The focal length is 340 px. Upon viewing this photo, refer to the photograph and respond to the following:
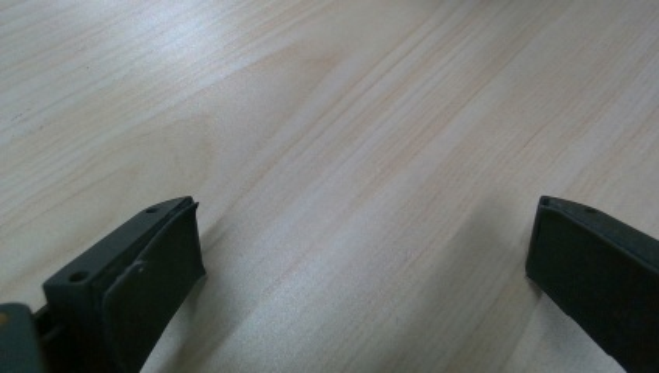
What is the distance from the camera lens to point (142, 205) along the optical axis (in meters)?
0.110

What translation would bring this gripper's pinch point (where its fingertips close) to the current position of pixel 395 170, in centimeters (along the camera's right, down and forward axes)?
(1.3, -1.3, 0.3)

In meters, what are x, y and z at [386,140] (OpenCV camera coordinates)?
(0.020, -0.017, 0.122)

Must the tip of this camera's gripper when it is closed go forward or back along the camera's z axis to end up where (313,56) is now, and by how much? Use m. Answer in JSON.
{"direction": "forward", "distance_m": 0.026}

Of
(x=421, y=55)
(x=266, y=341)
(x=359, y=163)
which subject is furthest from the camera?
(x=421, y=55)

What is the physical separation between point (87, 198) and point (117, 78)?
53mm

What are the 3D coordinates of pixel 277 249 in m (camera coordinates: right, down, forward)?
(-0.016, 0.019, 0.104)

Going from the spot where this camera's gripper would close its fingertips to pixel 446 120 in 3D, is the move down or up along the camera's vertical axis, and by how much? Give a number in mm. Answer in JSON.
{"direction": "up", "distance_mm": 32}

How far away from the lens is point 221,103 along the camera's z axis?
12.9cm

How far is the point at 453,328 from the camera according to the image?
0.308ft

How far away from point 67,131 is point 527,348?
16.7 centimetres

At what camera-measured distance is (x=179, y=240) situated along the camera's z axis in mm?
77

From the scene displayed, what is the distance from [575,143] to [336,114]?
0.087 m

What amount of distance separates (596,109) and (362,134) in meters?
0.090

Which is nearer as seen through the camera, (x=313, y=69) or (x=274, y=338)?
(x=274, y=338)

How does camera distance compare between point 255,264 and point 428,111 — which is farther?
point 428,111

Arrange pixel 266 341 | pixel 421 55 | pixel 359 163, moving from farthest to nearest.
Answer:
pixel 421 55
pixel 359 163
pixel 266 341

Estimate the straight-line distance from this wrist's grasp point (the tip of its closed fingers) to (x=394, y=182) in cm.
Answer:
1.5

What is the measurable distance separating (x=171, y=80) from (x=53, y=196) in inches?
2.32

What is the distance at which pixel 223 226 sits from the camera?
4.23 inches

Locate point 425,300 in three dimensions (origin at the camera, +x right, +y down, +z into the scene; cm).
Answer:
(2.8, 3.3, 9.7)

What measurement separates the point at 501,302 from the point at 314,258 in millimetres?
56

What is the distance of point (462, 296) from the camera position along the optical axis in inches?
3.85

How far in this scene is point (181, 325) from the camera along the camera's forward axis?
9.5 cm

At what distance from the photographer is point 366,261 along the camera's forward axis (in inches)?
4.02

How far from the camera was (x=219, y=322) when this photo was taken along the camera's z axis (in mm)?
95

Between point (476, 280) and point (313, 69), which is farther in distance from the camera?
point (313, 69)
